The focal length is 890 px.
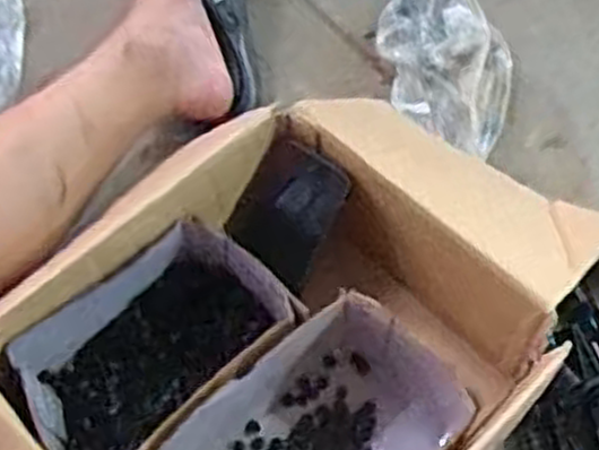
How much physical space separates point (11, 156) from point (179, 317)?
0.179 metres

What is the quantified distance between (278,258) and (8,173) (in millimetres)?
224

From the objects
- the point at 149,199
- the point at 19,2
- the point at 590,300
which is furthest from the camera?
the point at 19,2

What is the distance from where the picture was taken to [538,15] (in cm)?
95.0

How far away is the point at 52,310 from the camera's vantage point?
0.665 meters

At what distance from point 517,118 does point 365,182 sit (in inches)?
10.11

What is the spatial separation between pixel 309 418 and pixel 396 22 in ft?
1.384

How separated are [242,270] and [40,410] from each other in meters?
0.183

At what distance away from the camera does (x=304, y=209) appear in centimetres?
74.4

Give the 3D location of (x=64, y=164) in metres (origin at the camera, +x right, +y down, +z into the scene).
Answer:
(-0.186, -0.047, 0.734)

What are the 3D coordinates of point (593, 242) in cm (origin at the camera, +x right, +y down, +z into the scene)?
(23.2, 1.4, 68.8)

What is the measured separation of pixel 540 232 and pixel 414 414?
0.179 meters

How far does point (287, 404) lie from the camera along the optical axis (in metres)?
0.719

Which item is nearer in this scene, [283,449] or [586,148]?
[283,449]

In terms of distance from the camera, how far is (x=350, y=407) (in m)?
0.720

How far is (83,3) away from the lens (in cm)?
97.9

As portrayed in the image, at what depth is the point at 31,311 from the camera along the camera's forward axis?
65.5cm

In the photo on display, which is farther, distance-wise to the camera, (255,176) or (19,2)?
(19,2)

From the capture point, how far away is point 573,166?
85.7cm

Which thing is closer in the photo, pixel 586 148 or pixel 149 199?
pixel 149 199

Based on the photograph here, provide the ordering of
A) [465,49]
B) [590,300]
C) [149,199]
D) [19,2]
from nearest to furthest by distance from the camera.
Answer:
1. [149,199]
2. [590,300]
3. [465,49]
4. [19,2]

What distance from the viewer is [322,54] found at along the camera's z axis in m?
0.933

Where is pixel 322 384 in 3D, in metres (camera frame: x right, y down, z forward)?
(0.019, 0.131, 0.723)
